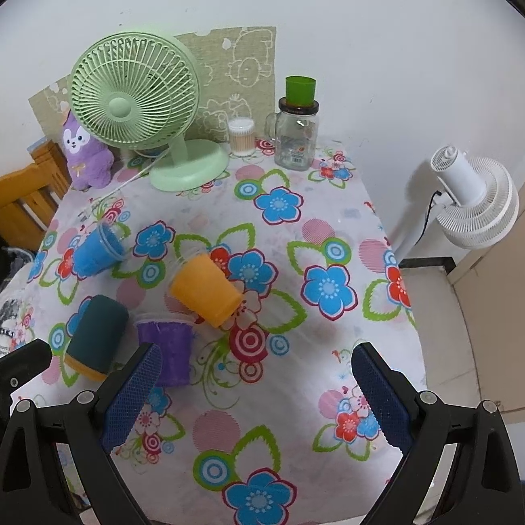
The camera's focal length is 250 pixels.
**Question:** Depth-wise, the purple cup seen at <167, 347> or the orange cup seen at <206, 289>: which comes first? Return JSON.
**Answer:** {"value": "purple cup"}

**Question:** Find the depth of the blue cup seen at <97, 253>. [centimetres] Return JSON.
**Answer:** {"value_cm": 31.9}

**Question:** How much is the width of the orange cup seen at <206, 289>? [centimetres] Return JSON.
**Answer:** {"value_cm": 8.1}

**Question:** Quick one: depth of the green desk fan? [centimetres] Return JSON.
**Answer:** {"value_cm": 24.9}

